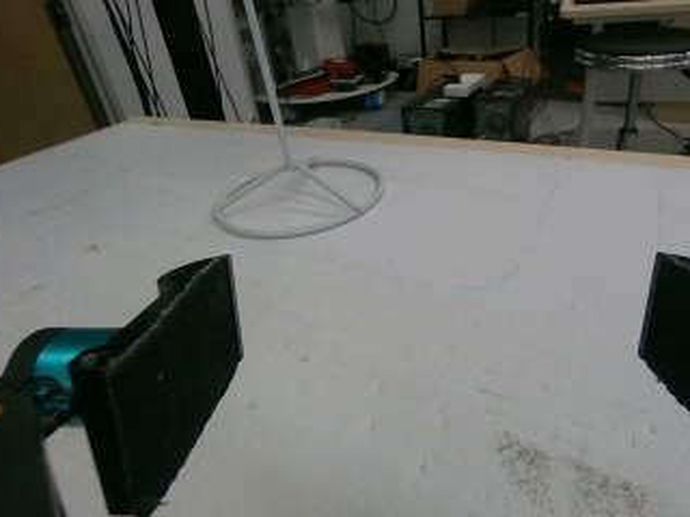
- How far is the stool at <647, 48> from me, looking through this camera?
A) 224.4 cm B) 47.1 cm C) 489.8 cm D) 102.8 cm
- D
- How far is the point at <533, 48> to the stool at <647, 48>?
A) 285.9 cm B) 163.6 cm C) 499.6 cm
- B
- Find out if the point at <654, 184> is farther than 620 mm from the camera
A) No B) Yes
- A
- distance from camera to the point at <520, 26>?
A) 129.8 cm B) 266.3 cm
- B
